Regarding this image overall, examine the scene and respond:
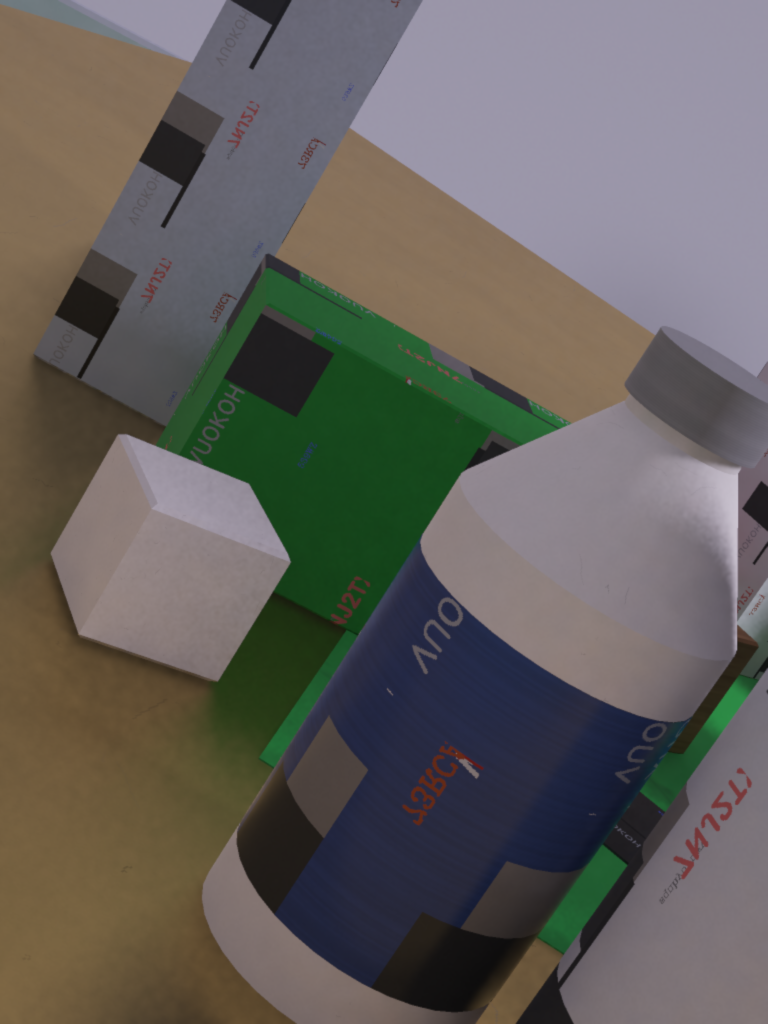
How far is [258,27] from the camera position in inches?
24.02

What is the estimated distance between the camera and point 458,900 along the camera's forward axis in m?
0.368

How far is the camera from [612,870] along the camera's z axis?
52.9 centimetres

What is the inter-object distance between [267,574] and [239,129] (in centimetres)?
19.7

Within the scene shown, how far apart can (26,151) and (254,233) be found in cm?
30.5

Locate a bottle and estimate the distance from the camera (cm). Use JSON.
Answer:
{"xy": [499, 708], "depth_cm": 35.6}

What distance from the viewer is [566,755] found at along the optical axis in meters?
0.358

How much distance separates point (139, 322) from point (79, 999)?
0.334m

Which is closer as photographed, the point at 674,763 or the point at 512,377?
the point at 674,763

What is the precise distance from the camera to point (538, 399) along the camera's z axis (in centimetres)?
104.5

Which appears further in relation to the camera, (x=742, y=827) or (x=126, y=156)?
(x=126, y=156)

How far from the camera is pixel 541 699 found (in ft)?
1.161

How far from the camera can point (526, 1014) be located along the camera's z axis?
0.369 metres

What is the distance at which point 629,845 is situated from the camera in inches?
21.64

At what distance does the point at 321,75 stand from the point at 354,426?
0.430 ft

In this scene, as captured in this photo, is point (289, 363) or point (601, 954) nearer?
point (601, 954)

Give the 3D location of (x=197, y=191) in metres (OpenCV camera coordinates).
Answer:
(-0.061, -0.105, 0.627)

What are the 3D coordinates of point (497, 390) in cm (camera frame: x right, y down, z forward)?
(3.6, -3.9, 60.7)
